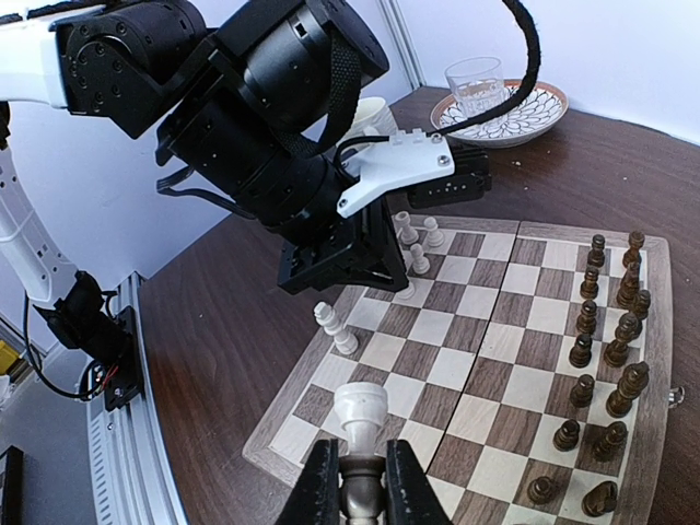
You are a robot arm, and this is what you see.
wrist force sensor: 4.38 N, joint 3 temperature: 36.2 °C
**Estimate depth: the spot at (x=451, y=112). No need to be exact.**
541 mm.

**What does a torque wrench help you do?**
It helps you tighten a bolt or nut to a set torque.

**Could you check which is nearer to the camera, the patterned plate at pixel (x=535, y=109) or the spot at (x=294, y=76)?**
The spot at (x=294, y=76).

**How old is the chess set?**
Can't tell from a photo.

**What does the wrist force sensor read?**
The wrist force sensor reads 4.38 N.

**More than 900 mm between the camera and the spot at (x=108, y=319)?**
No.

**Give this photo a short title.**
Robot arms at a chess game

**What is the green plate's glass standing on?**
The plate isn't green; it's white with a dark line pattern, and the glass stands on it.

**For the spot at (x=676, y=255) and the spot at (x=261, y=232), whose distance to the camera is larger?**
The spot at (x=261, y=232).

